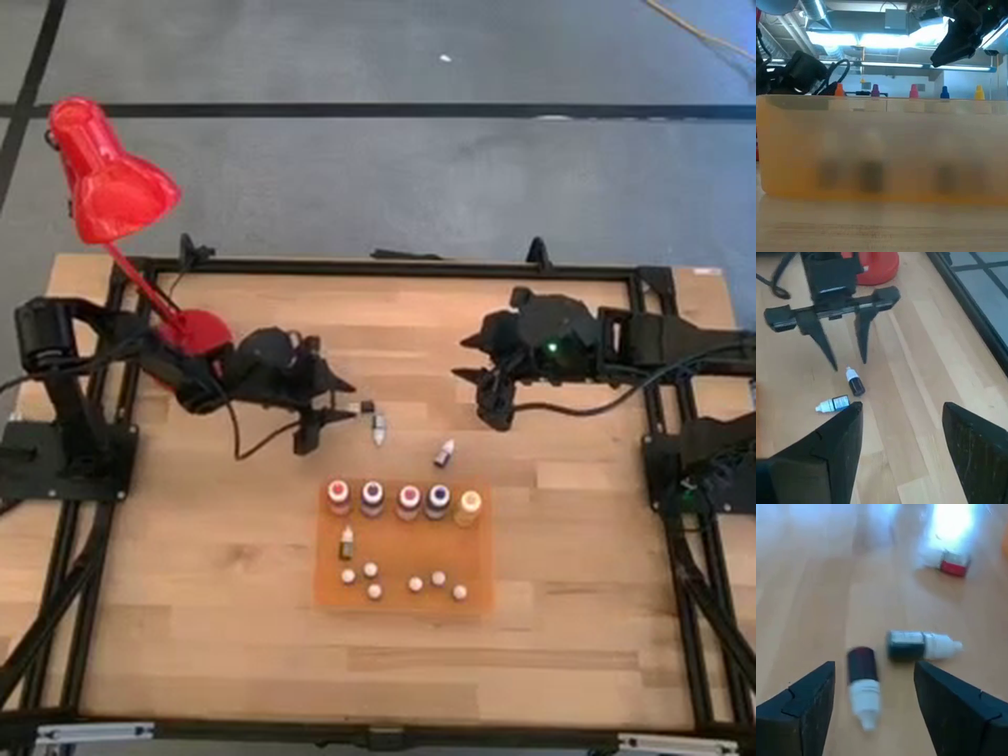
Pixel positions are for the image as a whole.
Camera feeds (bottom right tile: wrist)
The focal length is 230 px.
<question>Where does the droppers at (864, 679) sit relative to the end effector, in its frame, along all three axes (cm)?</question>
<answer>Left 0.1 cm / down 1.3 cm / forward 1.4 cm.</answer>
